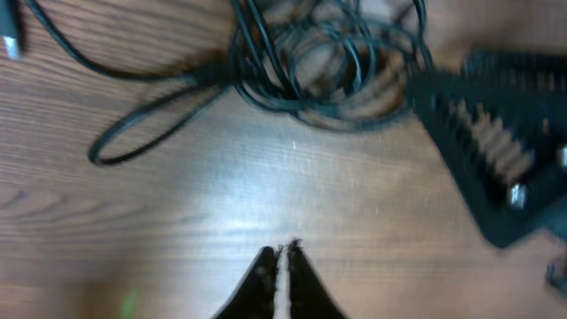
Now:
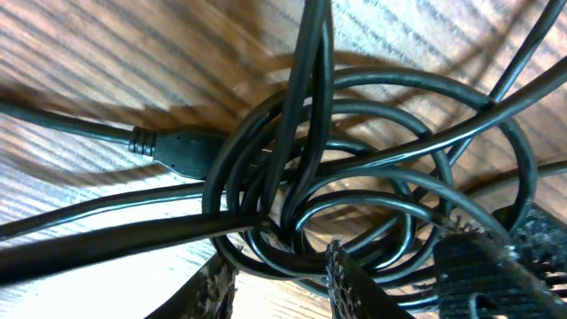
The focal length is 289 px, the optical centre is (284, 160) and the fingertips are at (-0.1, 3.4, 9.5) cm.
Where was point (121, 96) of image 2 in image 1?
[171, 56]
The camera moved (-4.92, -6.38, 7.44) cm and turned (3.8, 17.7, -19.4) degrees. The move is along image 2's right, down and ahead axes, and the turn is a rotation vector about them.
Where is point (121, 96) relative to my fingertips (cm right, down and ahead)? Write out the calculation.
In image 1: (171, 56)
Lens distortion: small
Without the rotation = (171, 56) rotated by (-3.8, -17.7, 19.4) degrees = (105, 10)
Shift in y = 10 - 96 = -86 px
Pixels from centre = 10 - 160 = -150 px
Depth = (focal length * move down - pixels from centre * move ahead) / shift = (289 * (-6.38) - (-150) * 7.44) / (-86) = (-1843.82 - (-1116)) / (-86) = -727.82 / (-86) = 8.5 cm
Right of the camera = (x - centre x) * depth / focal length = (121 - 284) * 8.5 / 289 = -4.8 cm
Down from the camera = (y - centre y) * depth / focal length = (96 - 160) * 8.5 / 289 = -1.9 cm
Offset = (right, down, depth) - fingertips = (-4.8, -1.9, 8.5) - (-0.1, 3.4, 9.5) = (-4.7, -5.3, -1.0) cm
Would closing now pinch that exact spot? no
